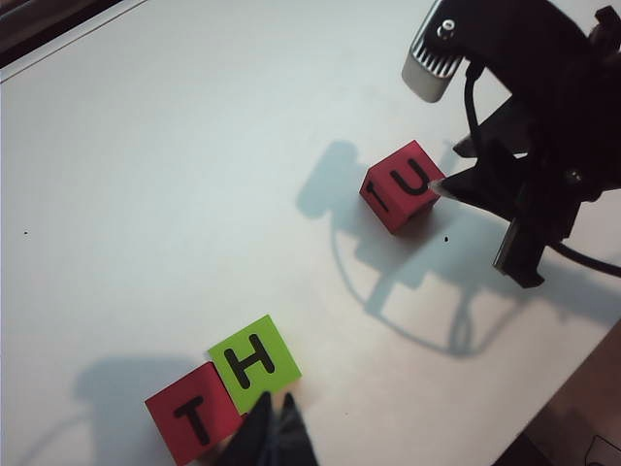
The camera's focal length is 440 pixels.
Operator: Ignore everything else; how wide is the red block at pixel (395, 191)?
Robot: 66 millimeters
